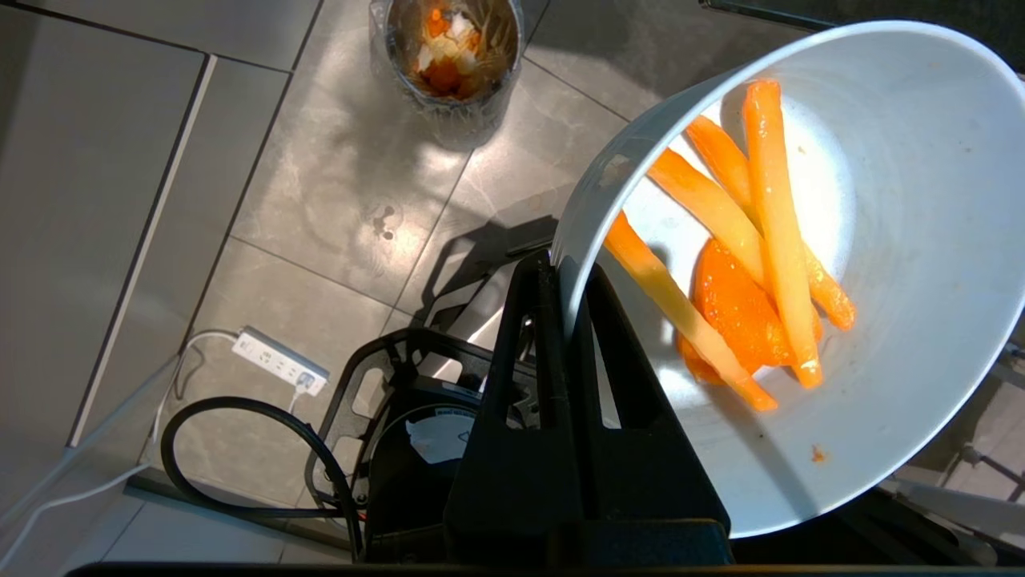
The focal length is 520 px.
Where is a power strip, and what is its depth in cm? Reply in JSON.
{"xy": [281, 364], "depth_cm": 115.9}
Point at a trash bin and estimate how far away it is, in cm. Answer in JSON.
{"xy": [453, 55], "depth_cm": 90.2}
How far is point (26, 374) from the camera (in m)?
0.527
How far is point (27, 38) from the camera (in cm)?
33.8
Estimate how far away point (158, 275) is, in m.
0.759
